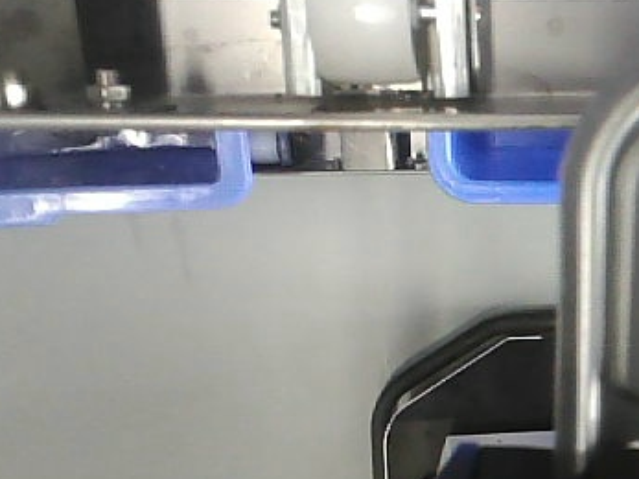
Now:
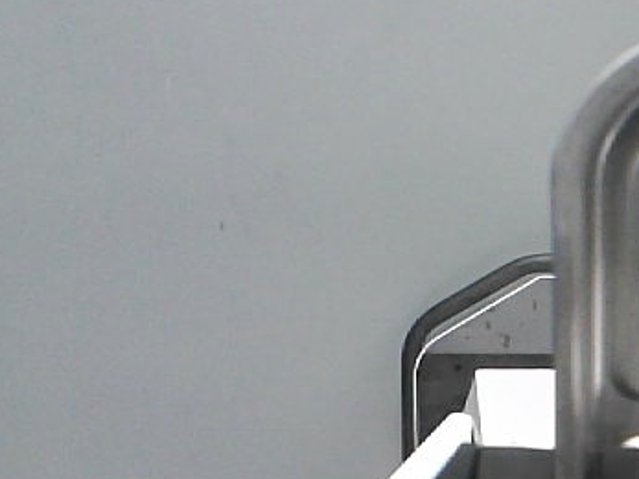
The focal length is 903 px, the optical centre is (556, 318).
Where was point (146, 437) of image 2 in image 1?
out of view
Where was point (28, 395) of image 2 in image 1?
out of view
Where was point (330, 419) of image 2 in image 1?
out of view
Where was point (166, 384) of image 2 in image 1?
[118, 467]
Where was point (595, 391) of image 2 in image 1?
moved
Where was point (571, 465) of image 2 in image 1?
on the gripper
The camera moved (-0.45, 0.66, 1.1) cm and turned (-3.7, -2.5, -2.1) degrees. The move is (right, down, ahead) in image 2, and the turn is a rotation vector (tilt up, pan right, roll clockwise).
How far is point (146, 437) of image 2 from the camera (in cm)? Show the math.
Same point in image 1: out of view, so can't triangulate
Estimated depth ≈ 101.8 cm
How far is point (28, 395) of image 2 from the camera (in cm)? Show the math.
Same point in image 1: out of view, so can't triangulate
Estimated depth ≈ 105.0 cm
